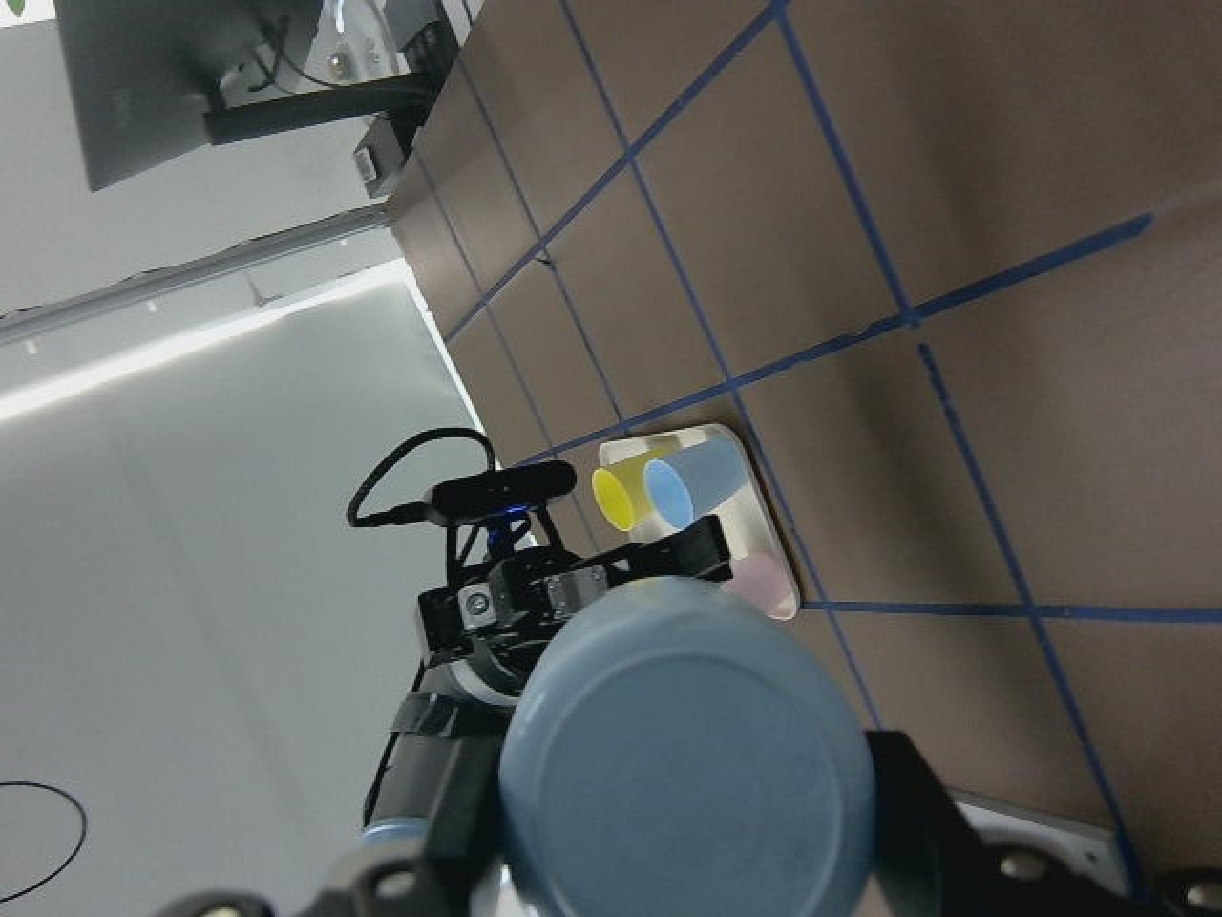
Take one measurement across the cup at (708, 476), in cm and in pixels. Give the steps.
Actual size: about 10.5 cm
Opposite edges: (651, 501), (744, 461)
Size in pixels = sqrt((744 - 651)^2 + (501 - 461)^2) = 101 px
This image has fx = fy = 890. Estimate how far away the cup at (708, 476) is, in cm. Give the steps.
Distance = focal length * actual size / size in pixels = 890 * 10.5 / 101 = 92.5 cm
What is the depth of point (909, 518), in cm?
73.1
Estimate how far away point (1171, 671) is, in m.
0.583
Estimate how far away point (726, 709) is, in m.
0.134
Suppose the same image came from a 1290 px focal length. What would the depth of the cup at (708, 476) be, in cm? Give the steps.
Distance = focal length * actual size / size in pixels = 1290 * 10.5 / 101 = 134.1 cm
